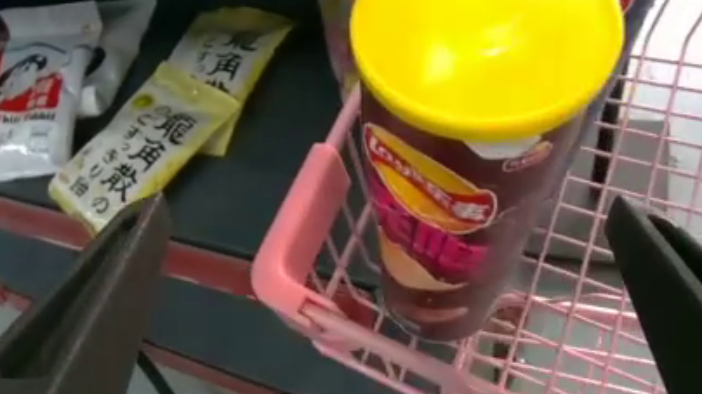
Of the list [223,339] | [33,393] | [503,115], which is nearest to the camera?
[33,393]

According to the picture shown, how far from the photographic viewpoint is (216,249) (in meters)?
0.51

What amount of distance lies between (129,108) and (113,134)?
38mm

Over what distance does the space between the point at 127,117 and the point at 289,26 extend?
19.6 centimetres

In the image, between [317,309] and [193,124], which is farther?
[193,124]

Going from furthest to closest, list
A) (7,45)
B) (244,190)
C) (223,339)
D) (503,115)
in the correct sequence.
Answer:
(223,339)
(7,45)
(244,190)
(503,115)

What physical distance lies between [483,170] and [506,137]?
0.02 metres

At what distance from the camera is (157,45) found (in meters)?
0.69

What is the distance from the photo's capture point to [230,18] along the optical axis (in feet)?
2.15

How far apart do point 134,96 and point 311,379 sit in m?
0.47

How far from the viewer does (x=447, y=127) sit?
13.9cm

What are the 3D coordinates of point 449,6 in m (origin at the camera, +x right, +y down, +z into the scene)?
(0.025, -0.049, 0.151)

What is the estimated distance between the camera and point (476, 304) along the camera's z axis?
25.3 centimetres

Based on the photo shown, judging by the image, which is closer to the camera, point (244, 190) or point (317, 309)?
point (317, 309)

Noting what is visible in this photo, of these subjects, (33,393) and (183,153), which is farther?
(183,153)

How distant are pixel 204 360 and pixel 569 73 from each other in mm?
856

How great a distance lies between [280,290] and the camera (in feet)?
0.72

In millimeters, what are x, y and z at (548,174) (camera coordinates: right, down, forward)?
(57, -6, 167)

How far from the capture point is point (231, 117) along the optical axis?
0.57m

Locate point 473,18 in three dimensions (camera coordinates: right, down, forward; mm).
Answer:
(31, -45, 148)

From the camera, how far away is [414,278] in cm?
23.8

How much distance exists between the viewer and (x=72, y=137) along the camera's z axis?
62.2 cm

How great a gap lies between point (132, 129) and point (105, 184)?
67mm
